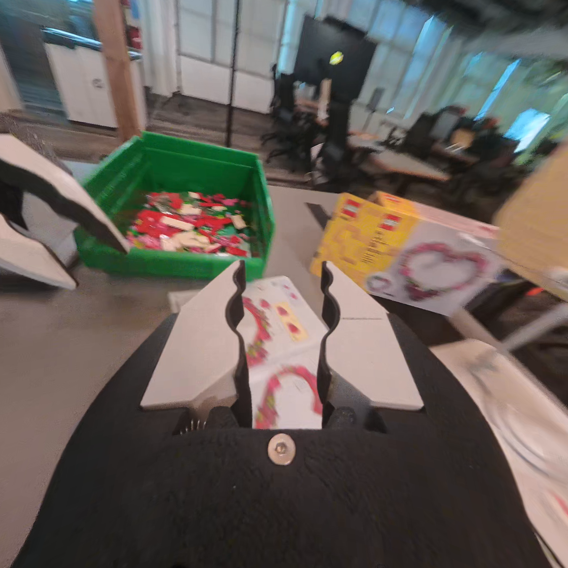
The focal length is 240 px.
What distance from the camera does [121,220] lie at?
1.105ft

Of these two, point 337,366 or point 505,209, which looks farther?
point 505,209

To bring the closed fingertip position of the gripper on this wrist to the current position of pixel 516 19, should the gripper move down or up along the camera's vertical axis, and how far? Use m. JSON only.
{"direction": "up", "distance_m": 4.995}

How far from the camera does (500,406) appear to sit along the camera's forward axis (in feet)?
0.916

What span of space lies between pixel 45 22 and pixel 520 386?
240.06 inches

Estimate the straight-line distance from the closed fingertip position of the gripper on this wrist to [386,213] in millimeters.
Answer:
215

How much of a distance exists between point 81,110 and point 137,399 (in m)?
4.134

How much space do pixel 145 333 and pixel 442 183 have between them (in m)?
5.517

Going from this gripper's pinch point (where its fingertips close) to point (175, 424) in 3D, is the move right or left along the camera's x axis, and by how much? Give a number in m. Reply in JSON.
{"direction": "left", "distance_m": 0.026}

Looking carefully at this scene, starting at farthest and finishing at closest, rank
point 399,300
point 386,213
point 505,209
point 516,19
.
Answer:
point 516,19 > point 399,300 > point 386,213 > point 505,209

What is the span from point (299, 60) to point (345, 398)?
245.96 inches

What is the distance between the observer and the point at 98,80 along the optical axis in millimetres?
2642

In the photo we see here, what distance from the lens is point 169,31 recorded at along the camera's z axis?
187.59 inches

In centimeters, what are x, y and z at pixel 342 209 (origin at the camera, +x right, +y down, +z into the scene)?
(7.9, -10.0, 32.1)

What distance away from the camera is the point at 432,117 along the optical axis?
11.036 feet

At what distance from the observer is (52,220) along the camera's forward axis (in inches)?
12.90

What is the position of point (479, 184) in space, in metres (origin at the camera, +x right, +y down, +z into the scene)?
(2.701, -1.376, 3.284)

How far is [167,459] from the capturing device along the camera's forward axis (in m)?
0.049

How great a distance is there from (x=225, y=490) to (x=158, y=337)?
0.054 m

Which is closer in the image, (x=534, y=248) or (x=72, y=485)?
(x=72, y=485)

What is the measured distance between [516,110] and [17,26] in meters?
8.330

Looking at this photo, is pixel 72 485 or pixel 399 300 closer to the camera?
pixel 72 485

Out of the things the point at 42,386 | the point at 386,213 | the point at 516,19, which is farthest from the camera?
the point at 516,19

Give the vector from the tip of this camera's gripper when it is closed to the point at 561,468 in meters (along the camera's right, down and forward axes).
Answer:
(0.279, 0.199, 0.087)

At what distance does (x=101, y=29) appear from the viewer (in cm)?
182.6

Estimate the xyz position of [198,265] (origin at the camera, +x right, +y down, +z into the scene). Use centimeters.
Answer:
(-10.5, -2.2, 29.0)

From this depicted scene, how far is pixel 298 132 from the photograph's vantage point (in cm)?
318.5
